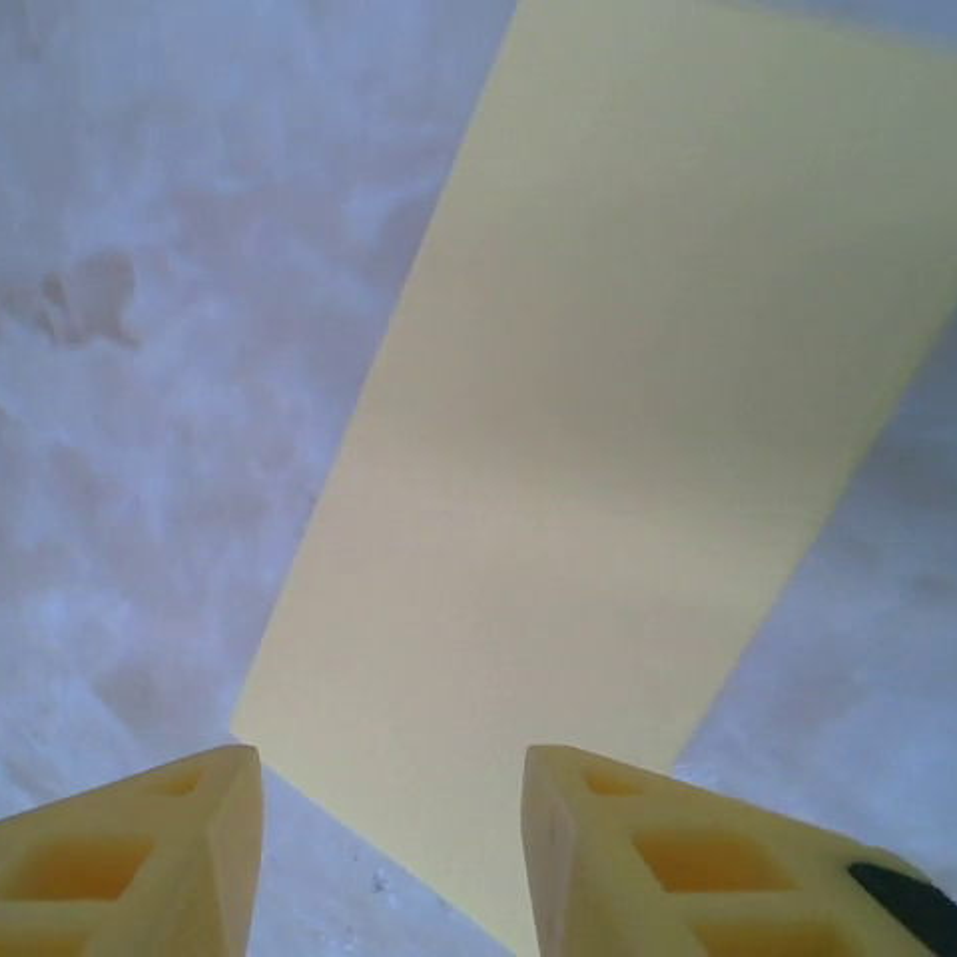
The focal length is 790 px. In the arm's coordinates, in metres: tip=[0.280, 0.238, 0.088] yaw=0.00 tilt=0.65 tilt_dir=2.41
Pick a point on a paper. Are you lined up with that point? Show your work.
Paper: at (714, 228)
Where the gripper would land if lowered straight down: (579, 647)
Gap right in the picture ≈ 0.026 m
Gap up in the picture ≈ 0.082 m
Picture right, in the arm's axes = (cos(yaw), sin(yaw)) = (cos(0.00), sin(0.00)) = (1.000, 0.000)
Picture up, in the arm's axes = (-sin(yaw), cos(yaw)) = (0.000, 1.000)
Move = gap right · picture right + gap up · picture up = 0.026 · (1.000, 0.000) + 0.082 · (0.000, 1.000) = (0.026, 0.082) m
Target = tip + move = (0.280, 0.238) + (0.026, 0.082) = (0.306, 0.320) m
Length of the move = √(0.026² + 0.082²) = 0.086 m
Lined up (within 0.02 m)? 0.086 ≥ 0.02, so no
